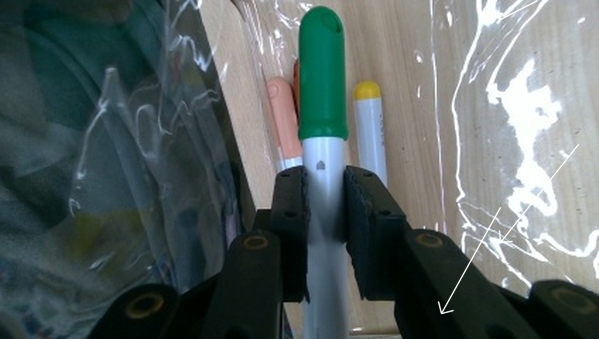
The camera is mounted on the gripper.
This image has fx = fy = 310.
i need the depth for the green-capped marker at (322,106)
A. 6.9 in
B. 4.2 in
B.
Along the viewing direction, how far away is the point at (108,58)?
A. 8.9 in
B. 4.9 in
A.
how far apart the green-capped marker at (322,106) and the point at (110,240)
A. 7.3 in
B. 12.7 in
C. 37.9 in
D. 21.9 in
A.
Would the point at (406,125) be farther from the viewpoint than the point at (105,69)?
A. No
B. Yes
A.
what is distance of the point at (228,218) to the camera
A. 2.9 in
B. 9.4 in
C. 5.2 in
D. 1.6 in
B.
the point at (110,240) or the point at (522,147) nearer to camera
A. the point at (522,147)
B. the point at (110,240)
A.
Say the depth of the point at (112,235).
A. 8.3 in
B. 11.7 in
A.
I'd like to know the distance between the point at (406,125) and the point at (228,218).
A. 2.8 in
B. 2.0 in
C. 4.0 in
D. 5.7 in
D.
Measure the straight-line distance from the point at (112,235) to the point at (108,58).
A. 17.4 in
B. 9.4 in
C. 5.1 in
C.
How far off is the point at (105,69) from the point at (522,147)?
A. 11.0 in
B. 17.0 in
A.
